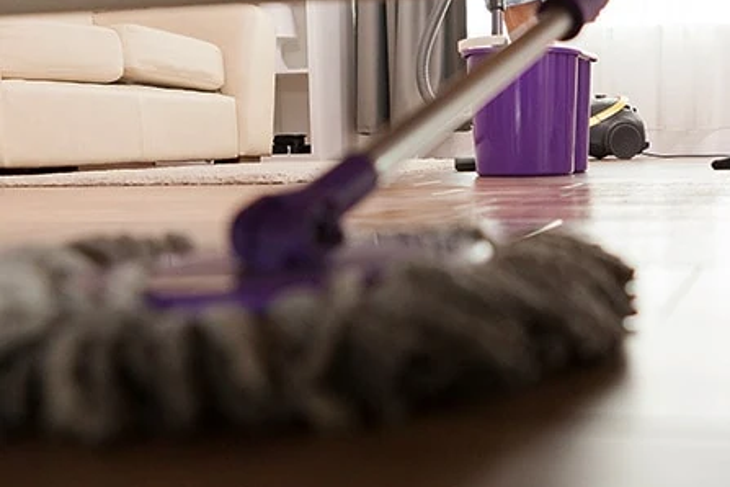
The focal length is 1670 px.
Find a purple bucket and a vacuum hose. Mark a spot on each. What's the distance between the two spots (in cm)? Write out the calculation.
Purple bucket: at (528, 116), depth ≈ 375.1 cm
Vacuum hose: at (441, 10), depth ≈ 365.6 cm
Gap across the image ≈ 29.8 cm
Depth gap = 375.1 - 365.6 = 9.5 cm
Distance = √(gap across the image² + depth gap²) = √(29.8² + 9.5²) = 31.3 cm
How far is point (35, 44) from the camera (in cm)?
458.9
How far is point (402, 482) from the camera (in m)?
1.60
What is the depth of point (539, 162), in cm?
377.6
